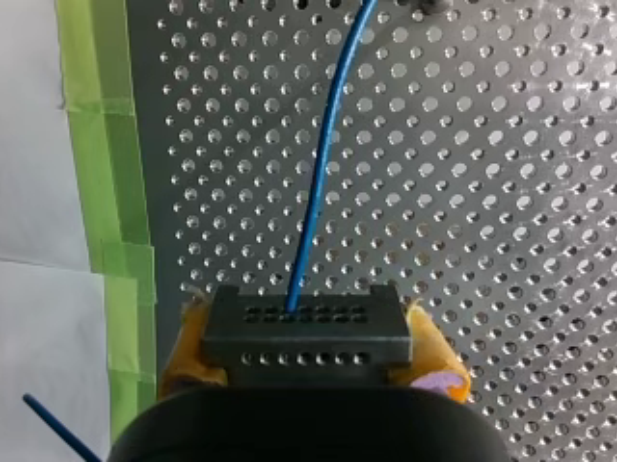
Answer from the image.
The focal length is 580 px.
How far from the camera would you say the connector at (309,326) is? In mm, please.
117 mm
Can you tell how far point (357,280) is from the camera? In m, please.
0.403 m
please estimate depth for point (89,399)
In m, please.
0.474 m
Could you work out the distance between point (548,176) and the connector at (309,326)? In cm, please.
28.9 cm
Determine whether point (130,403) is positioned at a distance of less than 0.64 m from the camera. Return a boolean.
true
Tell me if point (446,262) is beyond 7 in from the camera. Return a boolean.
true
